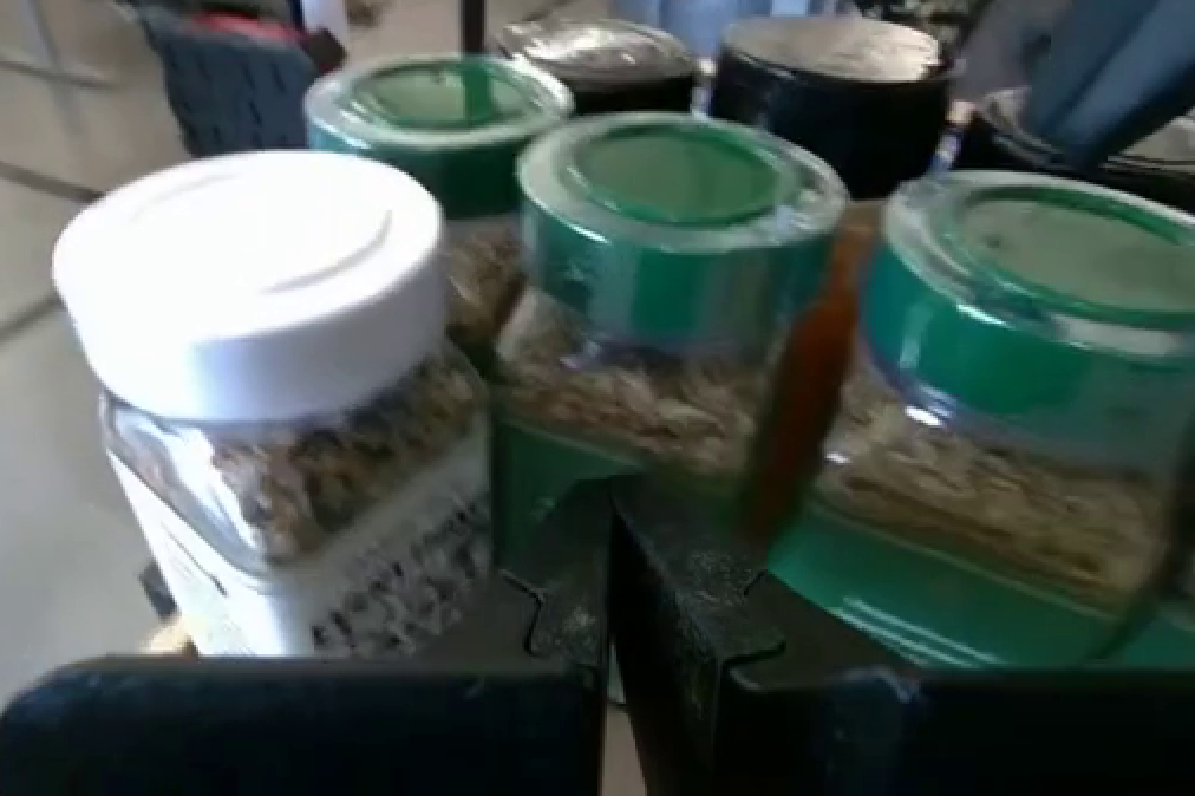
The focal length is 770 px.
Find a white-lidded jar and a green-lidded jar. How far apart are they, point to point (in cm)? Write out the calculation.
White-lidded jar: at (251, 284), depth: about 7.9 cm
Green-lidded jar: at (681, 209), depth: about 9.3 cm
Difference across the image: about 4.9 cm
Depth difference = 9.3 - 7.9 = 1.4 cm
Straight-line distance = sqrt(difference across the image^2 + depth difference^2) = sqrt(4.9^2 + 1.4^2) = 5.1 cm
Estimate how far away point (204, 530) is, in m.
0.093
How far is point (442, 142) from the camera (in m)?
0.110
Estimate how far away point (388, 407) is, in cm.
9.5
